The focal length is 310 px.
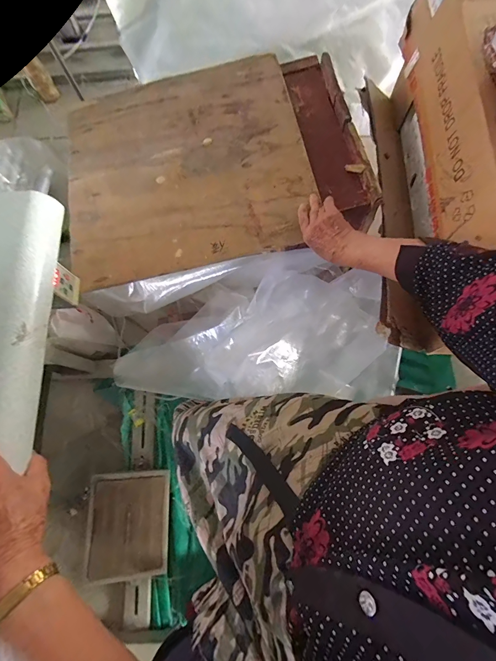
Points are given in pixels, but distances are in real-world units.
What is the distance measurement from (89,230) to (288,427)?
54.6 centimetres

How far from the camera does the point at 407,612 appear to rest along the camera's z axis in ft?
0.621

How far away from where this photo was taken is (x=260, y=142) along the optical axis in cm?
64.5

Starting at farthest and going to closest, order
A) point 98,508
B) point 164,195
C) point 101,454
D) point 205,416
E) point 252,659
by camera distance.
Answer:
point 101,454 → point 98,508 → point 164,195 → point 205,416 → point 252,659

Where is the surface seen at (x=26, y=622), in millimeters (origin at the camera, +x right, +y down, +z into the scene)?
(-172, 227, 240)

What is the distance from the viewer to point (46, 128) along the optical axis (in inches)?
51.30

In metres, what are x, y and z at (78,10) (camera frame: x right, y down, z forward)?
(-0.761, -1.441, 1.385)

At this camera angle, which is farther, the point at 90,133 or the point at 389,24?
the point at 389,24

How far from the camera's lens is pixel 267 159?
63.3 cm

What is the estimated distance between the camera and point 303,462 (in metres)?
0.393

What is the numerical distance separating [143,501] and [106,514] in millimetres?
96

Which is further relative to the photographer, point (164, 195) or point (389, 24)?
point (389, 24)

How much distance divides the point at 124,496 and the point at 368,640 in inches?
32.86

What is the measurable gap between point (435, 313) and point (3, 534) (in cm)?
49.3

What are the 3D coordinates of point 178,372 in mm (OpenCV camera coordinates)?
(-199, 119, 879)

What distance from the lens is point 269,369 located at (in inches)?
24.91

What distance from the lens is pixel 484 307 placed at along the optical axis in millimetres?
291

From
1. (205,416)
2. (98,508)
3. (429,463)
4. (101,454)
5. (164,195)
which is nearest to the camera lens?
(429,463)

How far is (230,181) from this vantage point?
629 millimetres

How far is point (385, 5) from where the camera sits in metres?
0.870

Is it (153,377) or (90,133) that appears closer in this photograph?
(90,133)

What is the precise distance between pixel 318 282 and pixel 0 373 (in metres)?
0.632

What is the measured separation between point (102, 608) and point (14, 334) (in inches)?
35.30
